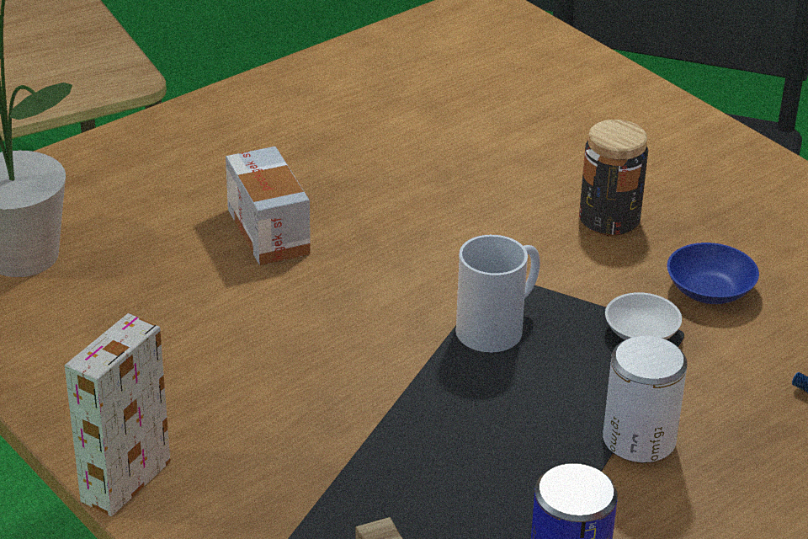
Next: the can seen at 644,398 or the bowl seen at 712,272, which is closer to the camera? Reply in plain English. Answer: The can, I think.
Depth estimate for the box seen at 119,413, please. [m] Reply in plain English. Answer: I'd estimate 1.71 m.
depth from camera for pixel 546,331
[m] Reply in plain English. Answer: I'd say 2.00 m.
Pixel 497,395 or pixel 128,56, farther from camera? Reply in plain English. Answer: Pixel 128,56 is further away.
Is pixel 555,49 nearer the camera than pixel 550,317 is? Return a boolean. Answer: false
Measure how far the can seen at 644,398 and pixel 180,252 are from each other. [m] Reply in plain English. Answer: 0.61 m
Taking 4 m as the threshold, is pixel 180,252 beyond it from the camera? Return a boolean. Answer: false
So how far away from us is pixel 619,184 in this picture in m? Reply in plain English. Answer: I'd estimate 2.11 m.
